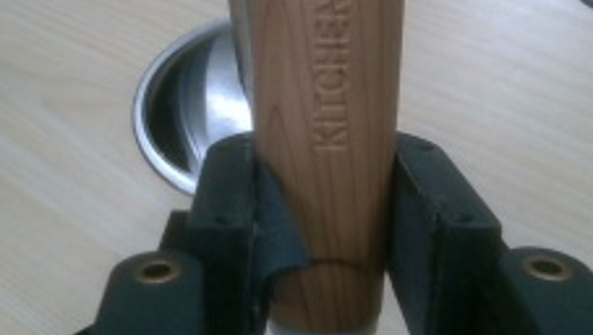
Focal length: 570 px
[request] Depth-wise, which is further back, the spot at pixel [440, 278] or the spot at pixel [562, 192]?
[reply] the spot at pixel [562, 192]
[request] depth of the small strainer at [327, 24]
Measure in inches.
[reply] 3.3 inches
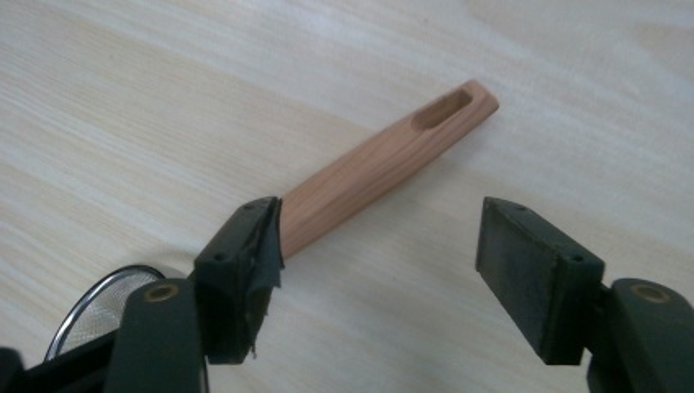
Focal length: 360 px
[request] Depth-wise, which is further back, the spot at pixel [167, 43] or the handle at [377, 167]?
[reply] the spot at pixel [167, 43]
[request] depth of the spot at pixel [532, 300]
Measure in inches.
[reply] 3.0 inches
